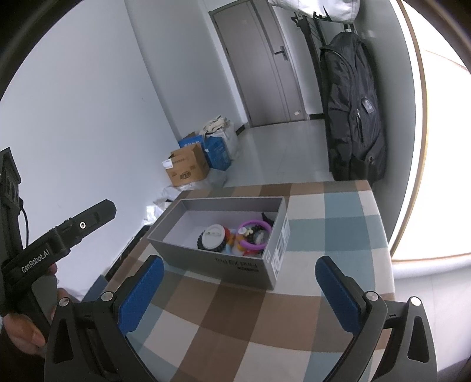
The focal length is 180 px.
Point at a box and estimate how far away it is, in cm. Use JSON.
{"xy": [174, 235], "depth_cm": 28.7}
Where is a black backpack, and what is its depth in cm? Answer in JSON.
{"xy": [353, 125], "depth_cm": 33.9}
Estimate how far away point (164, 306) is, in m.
0.21
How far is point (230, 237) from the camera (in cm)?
27.3
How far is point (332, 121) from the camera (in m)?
0.38
